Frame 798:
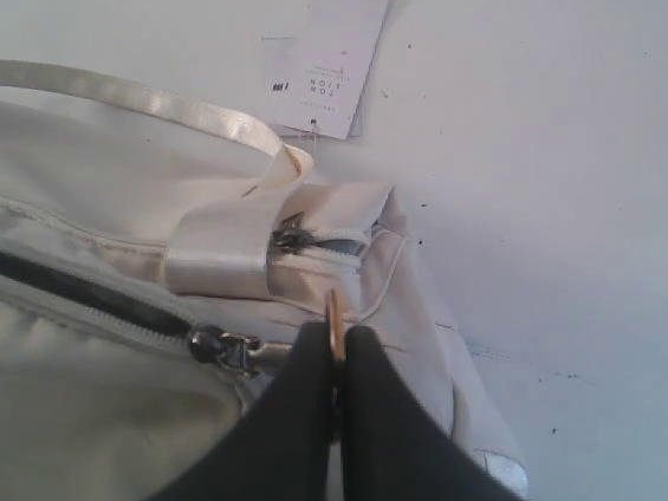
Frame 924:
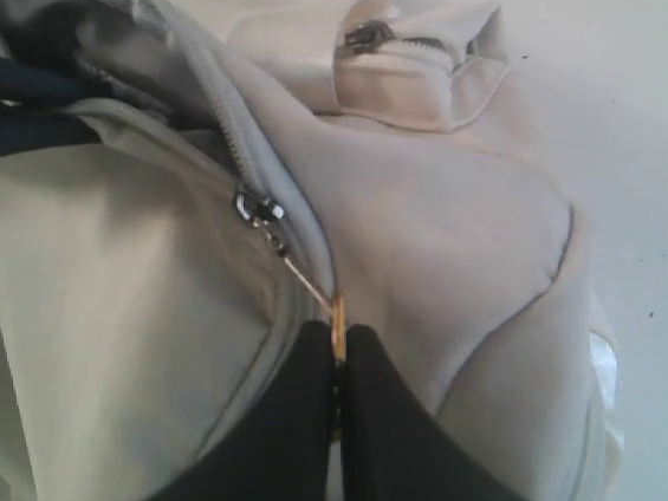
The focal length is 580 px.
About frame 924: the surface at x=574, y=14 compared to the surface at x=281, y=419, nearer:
the surface at x=281, y=419
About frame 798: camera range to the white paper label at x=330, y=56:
369 millimeters
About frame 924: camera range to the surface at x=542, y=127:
290 millimeters
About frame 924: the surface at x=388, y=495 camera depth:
66 millimeters
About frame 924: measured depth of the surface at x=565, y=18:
290 millimeters
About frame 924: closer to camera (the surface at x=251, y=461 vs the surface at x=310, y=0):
the surface at x=251, y=461
